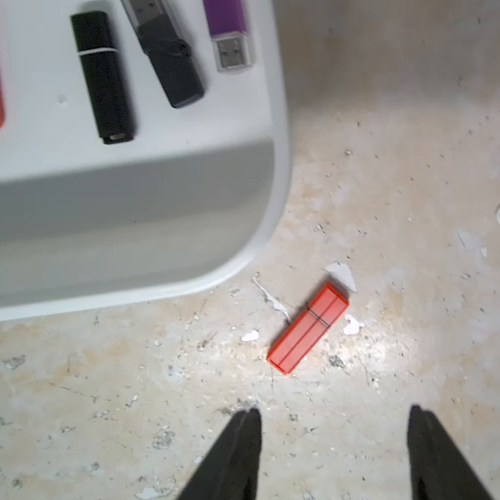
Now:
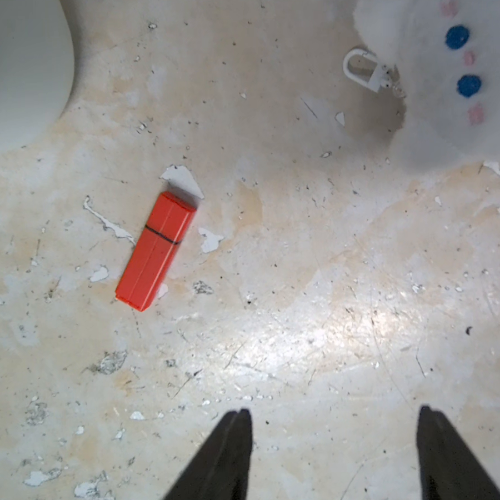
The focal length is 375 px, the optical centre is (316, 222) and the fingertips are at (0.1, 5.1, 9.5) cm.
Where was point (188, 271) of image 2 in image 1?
[327, 347]
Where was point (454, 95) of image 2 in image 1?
out of view
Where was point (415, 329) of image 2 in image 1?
out of view
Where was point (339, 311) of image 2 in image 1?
[446, 400]
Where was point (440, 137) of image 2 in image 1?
out of view
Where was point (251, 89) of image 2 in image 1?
[417, 215]
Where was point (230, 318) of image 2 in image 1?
[354, 390]
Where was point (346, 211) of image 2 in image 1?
[471, 323]
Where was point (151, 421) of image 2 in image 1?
[264, 462]
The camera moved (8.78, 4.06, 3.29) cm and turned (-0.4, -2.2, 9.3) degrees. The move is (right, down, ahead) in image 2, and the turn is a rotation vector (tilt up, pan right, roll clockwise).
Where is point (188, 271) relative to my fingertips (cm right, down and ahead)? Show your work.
Match in image 1: (327, 347)
Lens distortion: small
With the camera's turn undone = (327, 347) rotated by (0.4, 2.2, -9.3) degrees = (361, 340)
Disparity in x = 361 - 188 = 173 px
Pixels from centre = 361 - 316 = 45 px
Depth = (focal length * move right - pixels from centre * move ahead) / disparity = (375 * 8.78 - 45 * 3.29) / 173 = (3292.5 - 148.05) / 173 = 3144.45 / 173 = 18.2 cm
Right of the camera: about -6.3 cm
Down from the camera: about 2.2 cm
Offset = (right, down, depth) - fingertips = (-6.3, 2.2, 18.2) - (0.1, 5.1, 9.5) = (-6.4, -2.9, 8.7) cm
Between the fingers? no
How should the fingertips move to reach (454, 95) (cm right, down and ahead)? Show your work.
Match in image 1: out of view, so can't triangulate
Depth by eye: about 12.4 cm
Right of the camera: about 4.6 cm
Down from the camera: about -3.9 cm
Offset = (right, down, depth) - fingertips = (4.6, -3.9, 12.4) - (0.1, 5.1, 9.5) = (4.5, -9.0, 2.9) cm
Between the fingers? no
